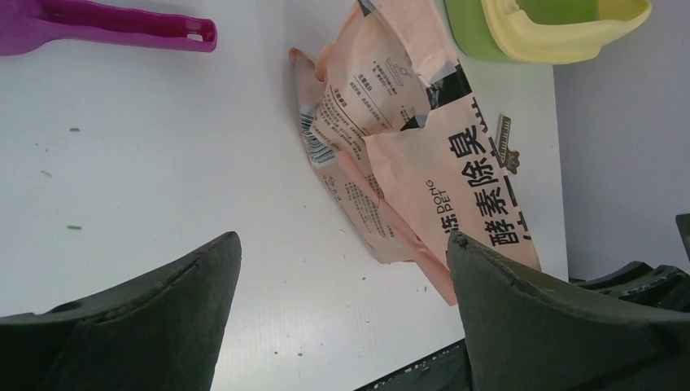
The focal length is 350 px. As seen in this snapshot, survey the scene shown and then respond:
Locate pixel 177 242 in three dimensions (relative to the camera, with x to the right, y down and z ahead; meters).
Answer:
(-0.140, 0.038, 0.289)

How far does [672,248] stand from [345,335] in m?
0.633

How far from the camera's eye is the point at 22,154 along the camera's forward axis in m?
0.236

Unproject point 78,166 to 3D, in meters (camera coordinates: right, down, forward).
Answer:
(-0.196, -0.022, 0.253)

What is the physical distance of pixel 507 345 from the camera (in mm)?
94

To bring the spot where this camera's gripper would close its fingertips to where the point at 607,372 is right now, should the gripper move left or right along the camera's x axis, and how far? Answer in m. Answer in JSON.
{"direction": "right", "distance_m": 0.046}

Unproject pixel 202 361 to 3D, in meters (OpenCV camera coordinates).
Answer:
(-0.046, 0.052, 0.110)

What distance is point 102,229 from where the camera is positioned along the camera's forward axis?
0.260 metres

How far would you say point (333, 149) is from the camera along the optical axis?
1.040 feet

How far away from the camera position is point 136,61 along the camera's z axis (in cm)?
27.7

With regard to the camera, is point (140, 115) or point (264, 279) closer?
point (140, 115)

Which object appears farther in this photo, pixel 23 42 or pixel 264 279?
pixel 264 279

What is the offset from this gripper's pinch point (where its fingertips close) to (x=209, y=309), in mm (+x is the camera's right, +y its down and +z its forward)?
(-44, 19, -35)

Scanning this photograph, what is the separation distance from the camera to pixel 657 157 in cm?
62.5

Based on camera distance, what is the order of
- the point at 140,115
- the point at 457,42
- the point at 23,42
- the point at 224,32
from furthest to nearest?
the point at 457,42 → the point at 224,32 → the point at 140,115 → the point at 23,42

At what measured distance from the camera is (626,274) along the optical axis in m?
0.272

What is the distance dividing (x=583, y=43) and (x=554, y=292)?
57.1 centimetres

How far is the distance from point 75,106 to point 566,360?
1.049 feet

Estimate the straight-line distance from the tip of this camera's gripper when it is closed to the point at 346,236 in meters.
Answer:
0.240

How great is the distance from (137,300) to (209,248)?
42 mm

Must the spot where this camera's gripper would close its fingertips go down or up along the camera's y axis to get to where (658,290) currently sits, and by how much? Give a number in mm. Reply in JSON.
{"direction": "down", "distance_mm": 41}

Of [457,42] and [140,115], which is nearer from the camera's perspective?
[140,115]

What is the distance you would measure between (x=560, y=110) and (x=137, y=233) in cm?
80.8

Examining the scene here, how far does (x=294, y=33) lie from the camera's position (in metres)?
0.361

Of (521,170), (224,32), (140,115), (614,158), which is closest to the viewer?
(140,115)

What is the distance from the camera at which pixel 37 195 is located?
9.40 inches
